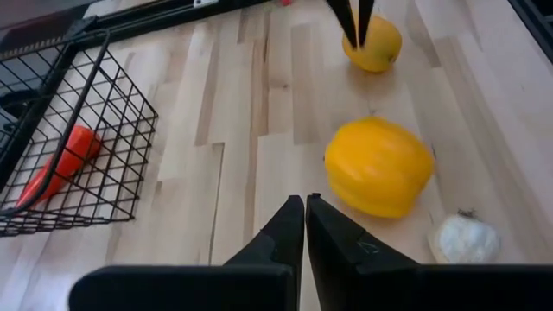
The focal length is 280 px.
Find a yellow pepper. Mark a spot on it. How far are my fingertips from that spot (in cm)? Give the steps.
Where the fingertips would meet: pixel (304, 207), depth ~ 11.0 cm
Yellow pepper: pixel (378, 160), depth ~ 21.0 cm
Ahead = object depth - fingertip depth = 21.0 - 11.0 = 10.0 cm
Right of the fingertips ~ 6.5 cm
Down from the fingertips ~ -1.8 cm
Straight-line distance = sqrt(ahead**2 + right**2 + down**2) = sqrt(10.0**2 + 6.5**2 + (-1.8)**2) = 12.1 cm
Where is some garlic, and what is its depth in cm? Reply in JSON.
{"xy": [463, 241], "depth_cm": 19.3}
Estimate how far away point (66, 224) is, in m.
0.347
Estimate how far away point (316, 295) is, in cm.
24.0
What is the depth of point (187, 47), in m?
0.474
